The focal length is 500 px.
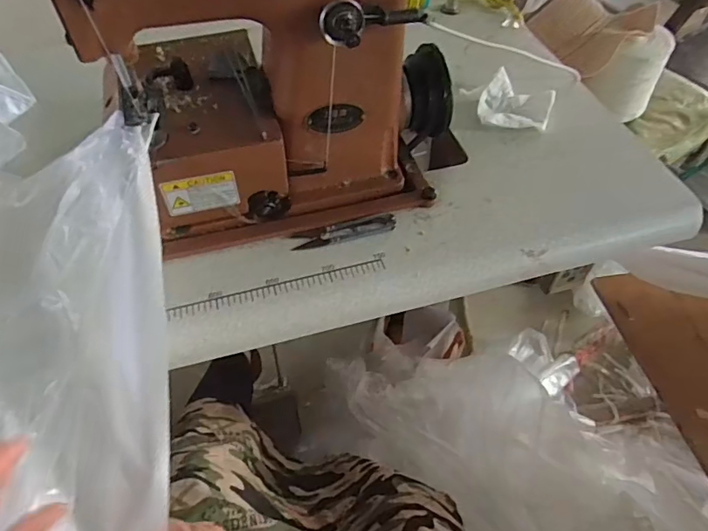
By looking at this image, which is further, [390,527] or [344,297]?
[390,527]

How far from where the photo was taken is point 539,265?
1.589 feet

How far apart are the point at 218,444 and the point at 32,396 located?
349 mm

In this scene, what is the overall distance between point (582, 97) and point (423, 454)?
565 millimetres

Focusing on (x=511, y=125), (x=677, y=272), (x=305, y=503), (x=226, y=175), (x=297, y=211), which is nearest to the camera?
(x=226, y=175)

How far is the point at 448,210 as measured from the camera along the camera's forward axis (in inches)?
19.98

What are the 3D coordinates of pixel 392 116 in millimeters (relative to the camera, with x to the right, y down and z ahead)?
(36, -141, 474)

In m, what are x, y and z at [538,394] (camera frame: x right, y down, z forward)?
(0.279, 0.195, 0.762)

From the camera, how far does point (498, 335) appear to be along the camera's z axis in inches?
49.73

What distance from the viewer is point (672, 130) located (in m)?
1.06

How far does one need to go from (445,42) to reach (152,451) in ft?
2.05

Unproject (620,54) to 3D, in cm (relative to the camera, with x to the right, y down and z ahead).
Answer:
(49.7, -39.3, 93.8)

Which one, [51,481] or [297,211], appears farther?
[297,211]

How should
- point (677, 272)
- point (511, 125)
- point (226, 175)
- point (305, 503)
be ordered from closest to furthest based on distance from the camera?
point (226, 175) → point (511, 125) → point (677, 272) → point (305, 503)

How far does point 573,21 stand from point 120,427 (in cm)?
108.1

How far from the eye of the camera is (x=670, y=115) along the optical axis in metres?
1.09

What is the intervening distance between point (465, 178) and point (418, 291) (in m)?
0.15

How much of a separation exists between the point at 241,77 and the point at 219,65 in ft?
0.13

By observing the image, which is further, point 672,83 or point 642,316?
point 672,83

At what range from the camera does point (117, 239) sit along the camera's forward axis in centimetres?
38.3

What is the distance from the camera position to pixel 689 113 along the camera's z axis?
3.566ft

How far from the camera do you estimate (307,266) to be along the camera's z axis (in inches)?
18.37

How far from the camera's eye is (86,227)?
15.40 inches
